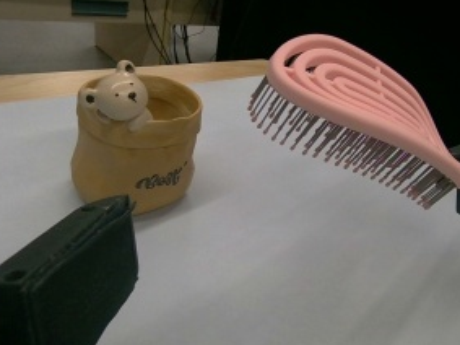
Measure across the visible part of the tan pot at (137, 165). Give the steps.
True span ≈ 7.3 cm
Edges: (78, 136), (192, 151)
Span in pixels = √((192 - 78)² + (151 - 136)²) = 115 px
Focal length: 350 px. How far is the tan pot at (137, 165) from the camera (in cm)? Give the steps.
Distance = focal length · true span / span in pixels = 350 · 7.3 / 115 = 22.2 cm
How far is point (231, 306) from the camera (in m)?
0.219
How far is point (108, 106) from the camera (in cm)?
18.9
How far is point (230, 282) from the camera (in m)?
0.232
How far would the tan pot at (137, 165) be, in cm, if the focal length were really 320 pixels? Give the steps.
Distance = focal length · true span / span in pixels = 320 · 7.3 / 115 = 20.3 cm
